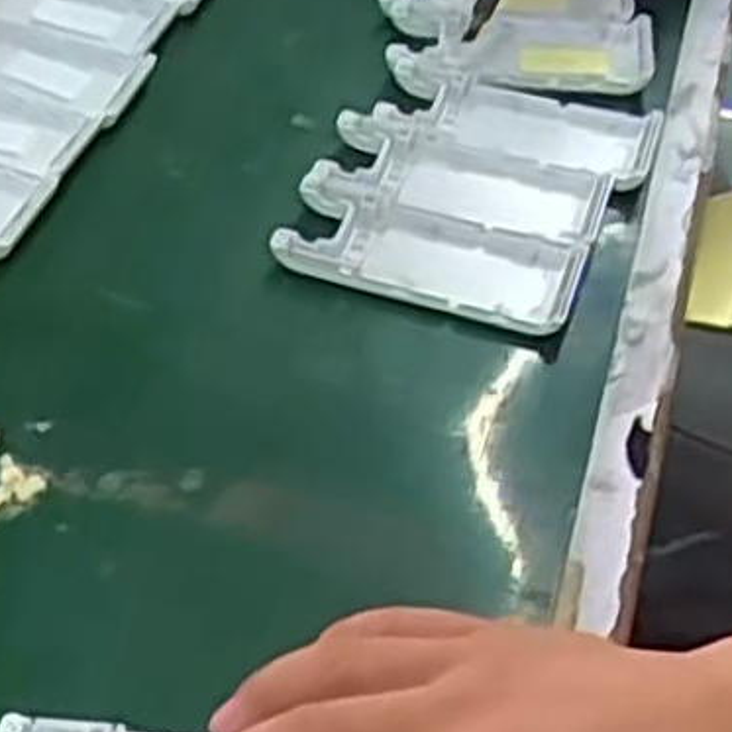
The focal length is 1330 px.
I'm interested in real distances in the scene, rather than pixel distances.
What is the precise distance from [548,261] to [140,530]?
176mm

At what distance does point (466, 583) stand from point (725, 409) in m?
0.288

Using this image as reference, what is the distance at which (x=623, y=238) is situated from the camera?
481mm

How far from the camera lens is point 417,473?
0.422m

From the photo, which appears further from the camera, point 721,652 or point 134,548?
point 134,548

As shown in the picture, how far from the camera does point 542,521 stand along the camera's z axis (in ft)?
1.333

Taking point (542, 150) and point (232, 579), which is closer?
point (232, 579)

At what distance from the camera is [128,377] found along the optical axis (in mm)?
445

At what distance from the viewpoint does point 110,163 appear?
0.509 metres

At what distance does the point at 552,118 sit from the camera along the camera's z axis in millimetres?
527

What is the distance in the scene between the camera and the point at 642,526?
41.1 cm

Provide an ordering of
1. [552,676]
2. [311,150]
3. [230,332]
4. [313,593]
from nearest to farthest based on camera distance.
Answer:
[552,676]
[313,593]
[230,332]
[311,150]

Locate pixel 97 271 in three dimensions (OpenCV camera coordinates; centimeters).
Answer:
(-9.6, -3.4, 47.2)

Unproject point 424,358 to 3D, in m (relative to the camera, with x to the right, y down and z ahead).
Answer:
(0.020, -0.003, 0.457)

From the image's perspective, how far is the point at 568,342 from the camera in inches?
18.05

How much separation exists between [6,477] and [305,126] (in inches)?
7.60

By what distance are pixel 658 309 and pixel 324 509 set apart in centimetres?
14.2

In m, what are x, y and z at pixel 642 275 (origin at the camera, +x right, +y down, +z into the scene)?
(0.098, -0.032, 0.475)

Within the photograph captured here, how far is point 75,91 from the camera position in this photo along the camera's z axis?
53.3 centimetres

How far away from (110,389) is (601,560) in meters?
0.169

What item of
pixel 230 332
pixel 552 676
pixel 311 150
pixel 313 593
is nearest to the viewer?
pixel 552 676

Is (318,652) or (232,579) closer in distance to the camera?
(318,652)

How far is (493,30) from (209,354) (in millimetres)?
195
